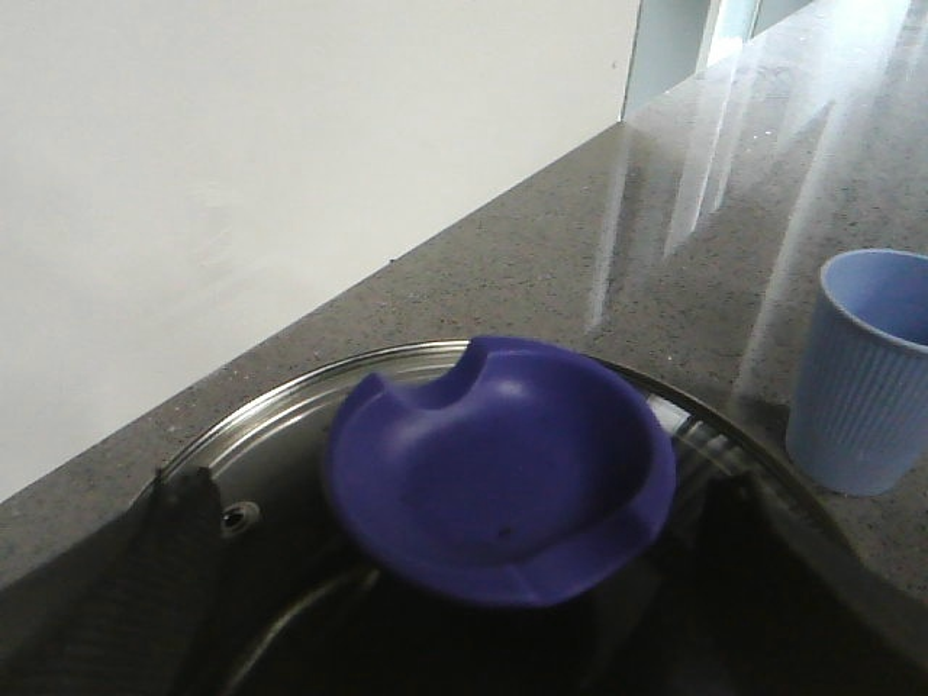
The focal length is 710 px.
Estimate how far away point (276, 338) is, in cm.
46.1
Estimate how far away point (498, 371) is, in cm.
14.7
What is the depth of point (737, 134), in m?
0.74
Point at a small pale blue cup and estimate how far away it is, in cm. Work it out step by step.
Position in the image: (859, 416)
Opposite edges: (856, 251), (856, 495)
Apparent span = 495 - 251 = 244 px
Physical span: about 12.4 cm
Depth = focal length * physical span / apparent span = 710 * 12.4 / 244 = 36.1 cm
